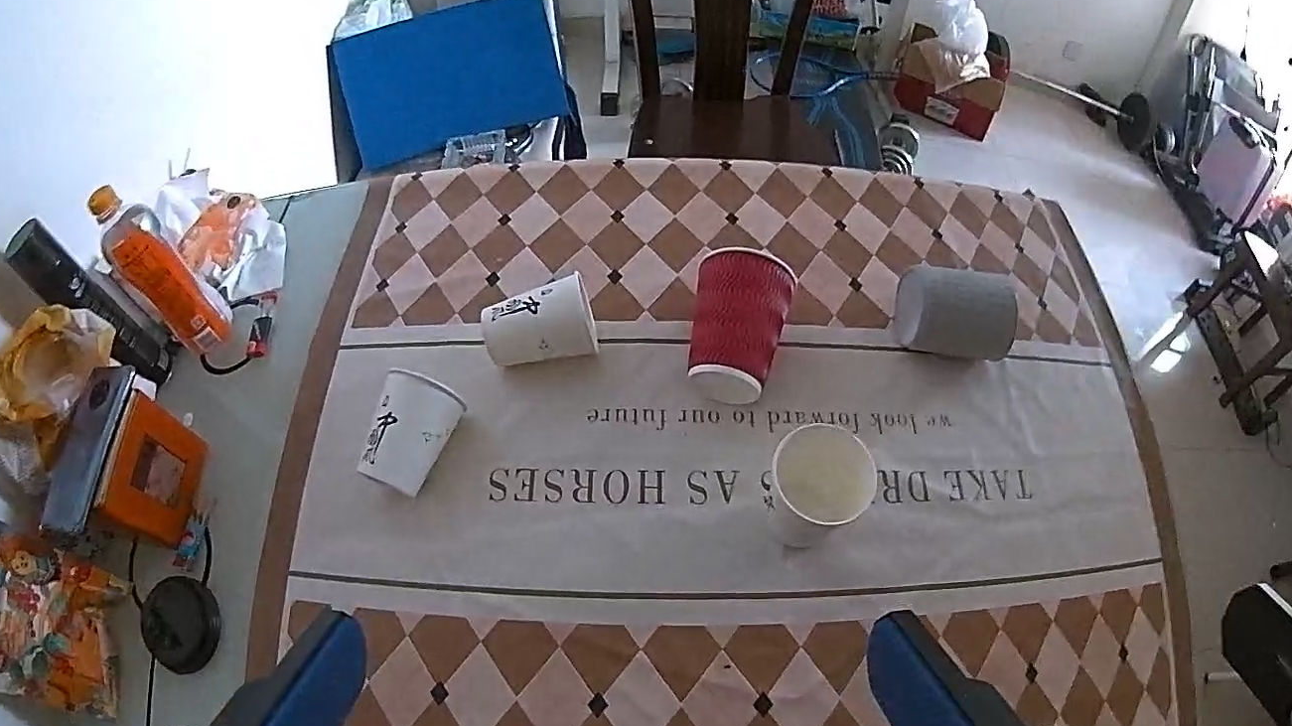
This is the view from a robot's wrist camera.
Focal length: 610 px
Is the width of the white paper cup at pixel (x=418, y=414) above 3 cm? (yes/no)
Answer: Yes
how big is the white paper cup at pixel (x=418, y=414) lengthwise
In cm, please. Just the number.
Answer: 9.1
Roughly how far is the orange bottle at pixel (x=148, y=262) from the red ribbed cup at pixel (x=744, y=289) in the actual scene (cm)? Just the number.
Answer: 55.5
